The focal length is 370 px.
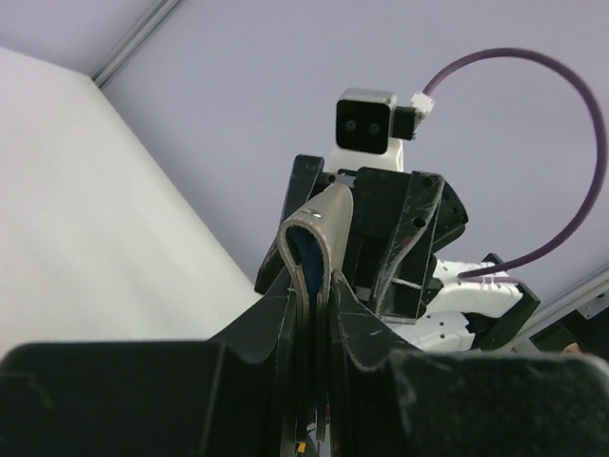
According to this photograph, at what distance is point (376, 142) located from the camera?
0.931 feet

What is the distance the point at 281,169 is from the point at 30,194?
1.536ft

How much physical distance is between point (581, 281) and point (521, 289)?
371mm

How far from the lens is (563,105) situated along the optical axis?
695mm

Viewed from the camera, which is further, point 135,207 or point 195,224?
point 195,224

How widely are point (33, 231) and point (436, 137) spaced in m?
0.69

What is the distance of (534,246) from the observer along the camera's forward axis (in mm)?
750

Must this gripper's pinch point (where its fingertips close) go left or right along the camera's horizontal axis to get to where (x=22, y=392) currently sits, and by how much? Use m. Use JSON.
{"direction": "left", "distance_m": 0.025}

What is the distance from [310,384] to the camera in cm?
10.8

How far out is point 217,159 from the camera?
0.85m

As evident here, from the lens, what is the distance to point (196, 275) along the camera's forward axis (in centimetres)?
66.5

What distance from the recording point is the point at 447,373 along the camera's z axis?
0.105ft

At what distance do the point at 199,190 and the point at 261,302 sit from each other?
0.81 m

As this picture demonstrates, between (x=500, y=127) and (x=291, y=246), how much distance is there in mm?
746

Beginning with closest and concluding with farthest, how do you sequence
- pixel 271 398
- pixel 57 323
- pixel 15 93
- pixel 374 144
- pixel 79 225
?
pixel 271 398
pixel 374 144
pixel 57 323
pixel 79 225
pixel 15 93

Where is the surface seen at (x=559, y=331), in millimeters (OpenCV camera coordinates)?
(619, 253, 907)

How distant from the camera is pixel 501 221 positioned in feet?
2.47

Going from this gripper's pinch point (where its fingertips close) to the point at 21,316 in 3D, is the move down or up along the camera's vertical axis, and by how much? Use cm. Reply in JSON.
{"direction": "down", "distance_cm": 6.8}

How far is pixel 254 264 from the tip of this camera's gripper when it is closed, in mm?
735

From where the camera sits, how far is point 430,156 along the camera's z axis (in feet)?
2.49

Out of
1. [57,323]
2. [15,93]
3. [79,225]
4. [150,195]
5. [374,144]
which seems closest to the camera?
[374,144]

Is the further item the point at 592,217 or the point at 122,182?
the point at 592,217

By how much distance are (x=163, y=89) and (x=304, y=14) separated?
1.175 ft

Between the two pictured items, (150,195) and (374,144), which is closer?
(374,144)

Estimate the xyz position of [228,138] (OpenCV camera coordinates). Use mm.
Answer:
(-181, -204, 836)

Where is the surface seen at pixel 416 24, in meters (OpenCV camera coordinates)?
(0.212, -0.405, 0.728)

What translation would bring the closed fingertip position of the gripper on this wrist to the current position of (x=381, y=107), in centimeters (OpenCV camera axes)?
(5.1, -10.7, 11.7)
